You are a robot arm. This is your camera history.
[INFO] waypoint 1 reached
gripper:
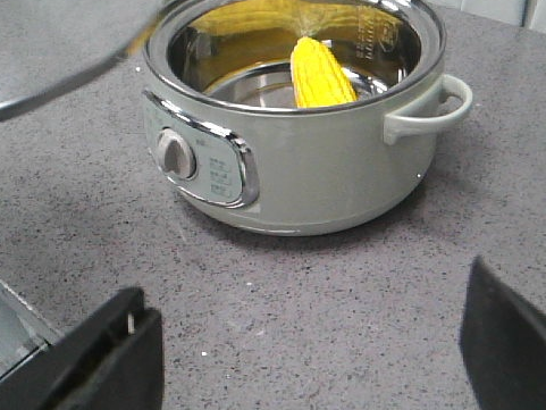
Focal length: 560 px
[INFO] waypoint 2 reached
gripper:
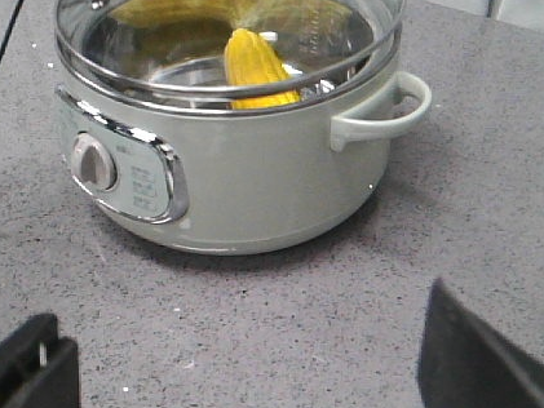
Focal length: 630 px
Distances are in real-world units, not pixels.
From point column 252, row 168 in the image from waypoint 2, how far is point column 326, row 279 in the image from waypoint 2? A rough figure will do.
approx. 0.11m
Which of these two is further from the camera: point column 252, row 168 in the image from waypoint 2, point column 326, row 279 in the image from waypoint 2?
point column 326, row 279 in the image from waypoint 2
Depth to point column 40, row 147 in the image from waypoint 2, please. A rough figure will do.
approx. 0.55m
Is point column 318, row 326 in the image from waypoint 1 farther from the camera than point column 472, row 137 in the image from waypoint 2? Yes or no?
no
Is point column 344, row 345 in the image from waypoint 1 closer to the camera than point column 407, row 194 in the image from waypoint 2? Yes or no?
yes
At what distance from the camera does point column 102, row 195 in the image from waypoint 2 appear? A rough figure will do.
approx. 0.41m
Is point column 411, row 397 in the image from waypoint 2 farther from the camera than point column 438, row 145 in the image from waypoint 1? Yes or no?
no
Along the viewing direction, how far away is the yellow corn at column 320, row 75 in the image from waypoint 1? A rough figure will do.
approx. 0.46m
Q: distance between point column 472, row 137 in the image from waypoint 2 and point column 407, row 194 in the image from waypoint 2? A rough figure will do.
approx. 0.10m
